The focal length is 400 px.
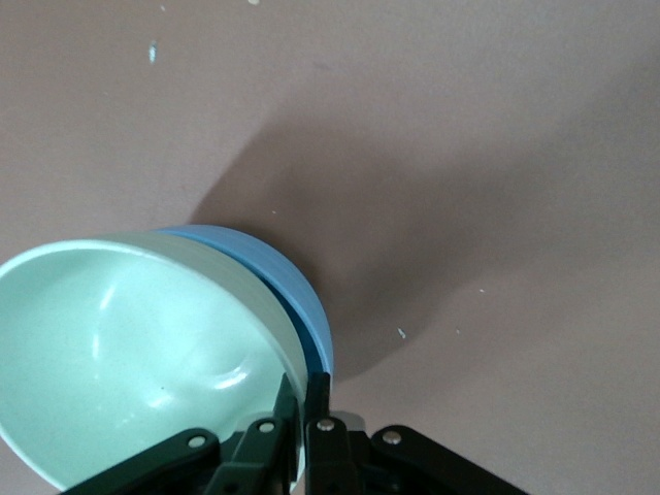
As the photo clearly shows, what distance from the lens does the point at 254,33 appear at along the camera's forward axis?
0.562ft

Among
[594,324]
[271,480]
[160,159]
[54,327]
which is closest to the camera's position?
[271,480]

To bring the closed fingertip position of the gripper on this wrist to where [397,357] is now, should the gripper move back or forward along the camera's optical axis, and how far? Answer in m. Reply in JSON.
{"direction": "forward", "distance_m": 0.049}

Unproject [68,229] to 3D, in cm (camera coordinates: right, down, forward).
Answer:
(-15.7, -1.2, 23.5)

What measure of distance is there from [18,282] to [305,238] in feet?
0.380

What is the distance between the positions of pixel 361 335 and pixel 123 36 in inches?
7.37

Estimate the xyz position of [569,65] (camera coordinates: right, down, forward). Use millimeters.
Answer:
(88, -68, 147)

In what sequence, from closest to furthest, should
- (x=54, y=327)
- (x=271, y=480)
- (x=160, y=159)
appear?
(x=271, y=480) < (x=54, y=327) < (x=160, y=159)

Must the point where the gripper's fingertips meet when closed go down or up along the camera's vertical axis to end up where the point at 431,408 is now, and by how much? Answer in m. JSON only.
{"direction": "down", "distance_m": 0.029}

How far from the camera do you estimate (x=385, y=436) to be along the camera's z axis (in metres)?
0.109

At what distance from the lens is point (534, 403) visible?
0.202m

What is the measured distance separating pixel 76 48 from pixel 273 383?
0.620 feet

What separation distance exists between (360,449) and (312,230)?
11.0 cm

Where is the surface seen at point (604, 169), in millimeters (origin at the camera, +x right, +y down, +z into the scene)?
(107, -31, 156)

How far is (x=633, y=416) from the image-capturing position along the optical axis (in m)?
0.190

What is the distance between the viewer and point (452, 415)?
0.713 feet

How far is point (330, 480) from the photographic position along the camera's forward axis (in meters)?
0.087

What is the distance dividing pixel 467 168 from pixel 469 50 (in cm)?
4.6

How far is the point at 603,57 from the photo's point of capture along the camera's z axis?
0.470ft

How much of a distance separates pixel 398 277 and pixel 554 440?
12.0cm

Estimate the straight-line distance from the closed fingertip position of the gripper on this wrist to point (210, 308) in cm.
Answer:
5.9

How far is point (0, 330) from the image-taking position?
0.141 metres

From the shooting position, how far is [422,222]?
0.600 ft

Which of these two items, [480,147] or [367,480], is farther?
[480,147]

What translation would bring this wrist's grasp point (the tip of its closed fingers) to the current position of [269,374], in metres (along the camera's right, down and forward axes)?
(-0.018, -0.001, 0.021)

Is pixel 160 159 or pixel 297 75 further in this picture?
pixel 160 159

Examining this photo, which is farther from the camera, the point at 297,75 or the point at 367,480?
the point at 297,75
